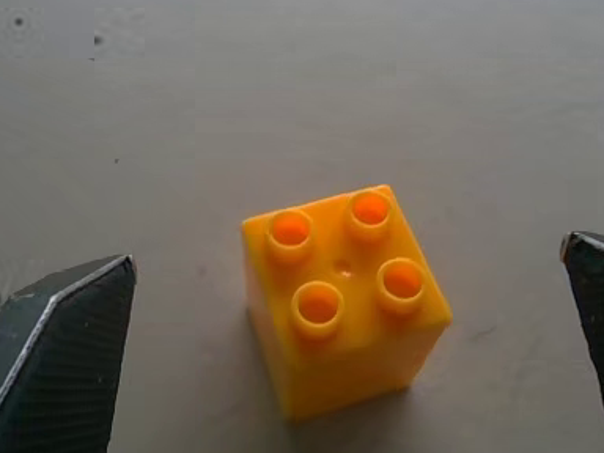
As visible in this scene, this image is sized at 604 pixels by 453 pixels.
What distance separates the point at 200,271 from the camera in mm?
146

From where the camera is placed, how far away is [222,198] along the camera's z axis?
0.160 m

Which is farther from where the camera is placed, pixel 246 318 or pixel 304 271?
pixel 246 318

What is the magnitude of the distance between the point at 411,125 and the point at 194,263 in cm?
7.6

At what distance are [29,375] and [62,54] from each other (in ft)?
0.499

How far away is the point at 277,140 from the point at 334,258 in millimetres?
69

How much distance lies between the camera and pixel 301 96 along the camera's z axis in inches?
7.27

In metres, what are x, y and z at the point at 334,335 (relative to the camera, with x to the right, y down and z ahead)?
(0.005, 0.019, 0.106)

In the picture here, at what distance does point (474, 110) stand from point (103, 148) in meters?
0.107

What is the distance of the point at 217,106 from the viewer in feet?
0.594

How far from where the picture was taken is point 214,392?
13.0 centimetres

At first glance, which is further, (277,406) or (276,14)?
(276,14)

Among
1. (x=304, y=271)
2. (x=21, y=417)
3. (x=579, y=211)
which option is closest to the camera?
(x=21, y=417)

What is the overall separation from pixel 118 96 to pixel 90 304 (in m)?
0.113

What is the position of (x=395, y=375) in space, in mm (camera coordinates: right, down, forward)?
(19, 30, 125)

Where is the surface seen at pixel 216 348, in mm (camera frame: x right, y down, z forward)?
(-19, 27, 136)

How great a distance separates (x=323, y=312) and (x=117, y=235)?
2.64 inches

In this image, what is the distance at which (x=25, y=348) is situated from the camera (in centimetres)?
6.7

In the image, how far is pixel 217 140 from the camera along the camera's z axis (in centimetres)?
17.3

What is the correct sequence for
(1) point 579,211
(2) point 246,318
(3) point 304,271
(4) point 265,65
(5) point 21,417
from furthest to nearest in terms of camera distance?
(4) point 265,65
(1) point 579,211
(2) point 246,318
(3) point 304,271
(5) point 21,417

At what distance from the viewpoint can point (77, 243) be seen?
150 millimetres

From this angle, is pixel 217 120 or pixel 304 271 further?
pixel 217 120

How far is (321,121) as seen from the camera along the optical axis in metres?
0.179
